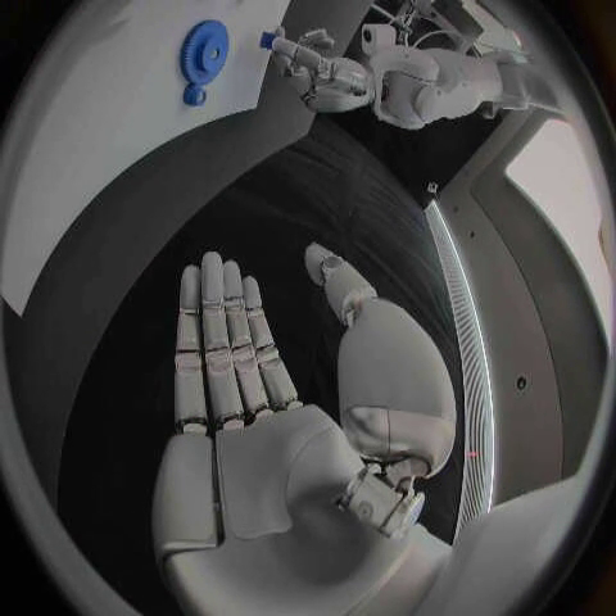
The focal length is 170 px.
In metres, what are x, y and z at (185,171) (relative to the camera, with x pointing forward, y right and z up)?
(0.186, -0.172, 0.158)

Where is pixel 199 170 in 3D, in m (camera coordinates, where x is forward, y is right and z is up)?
(0.214, -0.167, 0.177)

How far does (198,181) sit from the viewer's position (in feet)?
0.747

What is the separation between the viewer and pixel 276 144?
1.419ft

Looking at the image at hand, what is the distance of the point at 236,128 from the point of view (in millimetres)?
236

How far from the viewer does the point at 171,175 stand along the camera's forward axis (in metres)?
0.163

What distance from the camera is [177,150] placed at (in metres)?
0.150

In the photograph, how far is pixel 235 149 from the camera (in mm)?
273

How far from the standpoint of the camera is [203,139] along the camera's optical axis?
0.181 metres

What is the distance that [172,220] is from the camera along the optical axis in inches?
8.41

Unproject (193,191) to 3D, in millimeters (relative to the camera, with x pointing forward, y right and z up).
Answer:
(229, -184, 154)

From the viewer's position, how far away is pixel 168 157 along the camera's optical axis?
0.468ft
